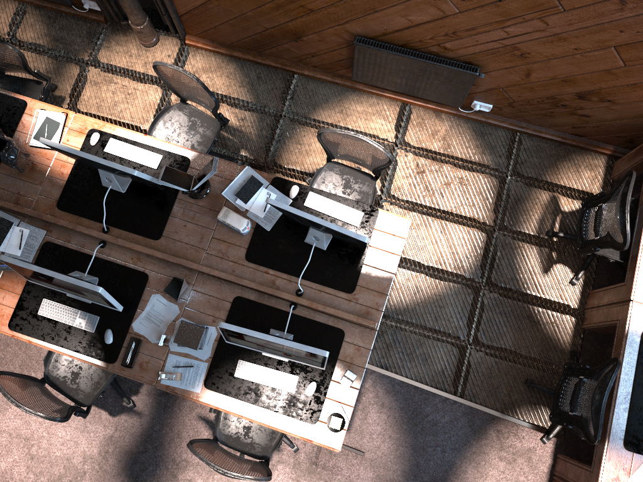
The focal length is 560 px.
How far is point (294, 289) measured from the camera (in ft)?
13.3

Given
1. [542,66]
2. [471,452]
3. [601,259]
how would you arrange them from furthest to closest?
[601,259]
[471,452]
[542,66]

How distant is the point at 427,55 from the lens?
14.3 ft

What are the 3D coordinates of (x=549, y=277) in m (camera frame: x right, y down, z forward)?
(1.96, 0.32, 4.79)

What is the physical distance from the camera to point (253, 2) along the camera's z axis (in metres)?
4.40

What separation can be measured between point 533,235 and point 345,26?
239 cm

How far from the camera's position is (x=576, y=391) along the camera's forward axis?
3.98m

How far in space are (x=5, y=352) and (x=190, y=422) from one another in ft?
5.53

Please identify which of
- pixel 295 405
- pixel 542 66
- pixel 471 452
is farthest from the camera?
pixel 471 452

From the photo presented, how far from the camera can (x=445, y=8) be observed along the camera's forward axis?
3820 mm

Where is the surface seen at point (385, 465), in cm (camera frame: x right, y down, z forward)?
(52, 181, 448)

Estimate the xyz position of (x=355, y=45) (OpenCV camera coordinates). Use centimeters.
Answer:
(27, -155, 442)

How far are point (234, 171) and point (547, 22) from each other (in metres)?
2.41

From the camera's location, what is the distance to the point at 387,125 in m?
5.10

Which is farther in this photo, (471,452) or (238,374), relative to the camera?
(471,452)

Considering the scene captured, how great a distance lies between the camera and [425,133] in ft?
16.7

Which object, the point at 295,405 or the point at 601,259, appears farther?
the point at 601,259

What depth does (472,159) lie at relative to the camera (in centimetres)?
503

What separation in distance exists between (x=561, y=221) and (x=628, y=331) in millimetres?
1240

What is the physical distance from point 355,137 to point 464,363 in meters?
2.11

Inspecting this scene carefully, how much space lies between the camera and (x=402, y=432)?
4.53m

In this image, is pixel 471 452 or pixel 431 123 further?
pixel 431 123

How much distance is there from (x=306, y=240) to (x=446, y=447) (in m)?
2.07
